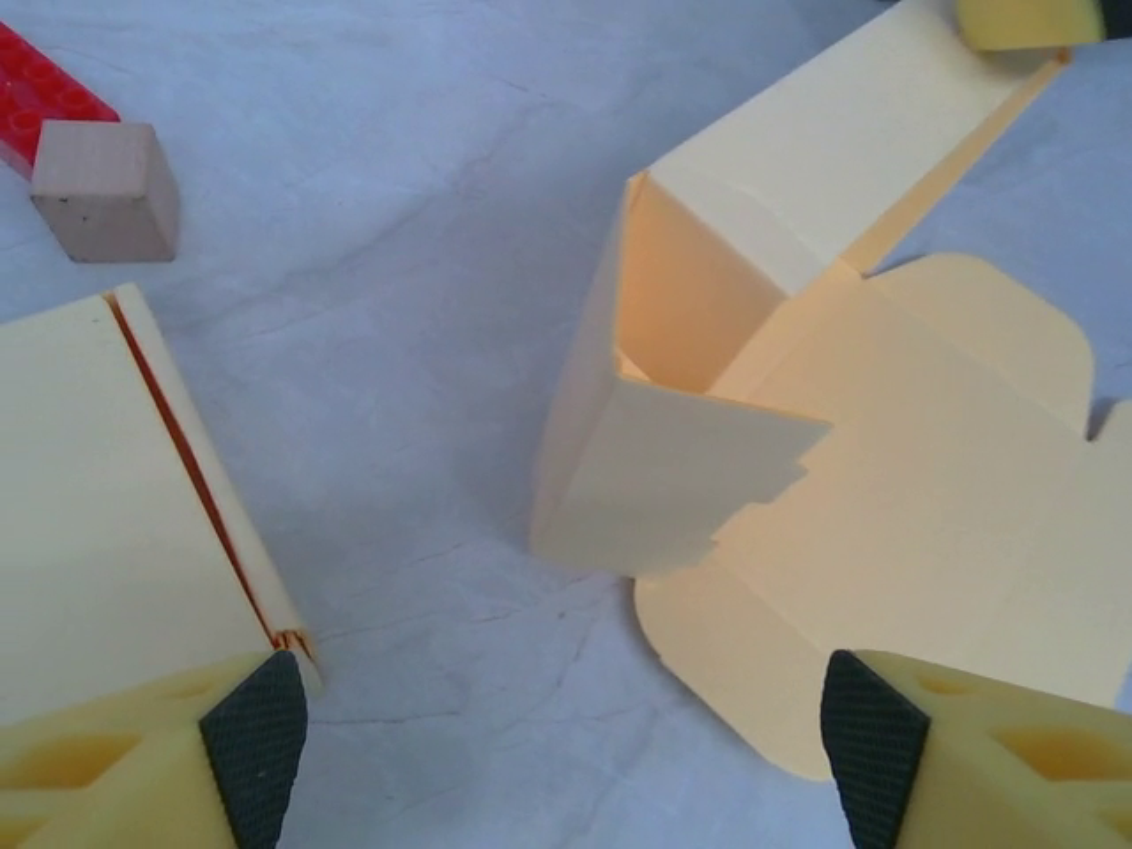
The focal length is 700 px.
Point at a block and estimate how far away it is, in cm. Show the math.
Location: (103, 186)
Edges: (106, 122), (106, 260)
Size in pixels = 260 - 122 = 138 px
True size ≈ 4.1 cm
Distance from the camera = focal length * true size / size in pixels = 700 * 4.1 / 138 = 20.8 cm
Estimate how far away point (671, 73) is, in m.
0.317
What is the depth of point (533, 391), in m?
0.229
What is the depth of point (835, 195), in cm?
14.5
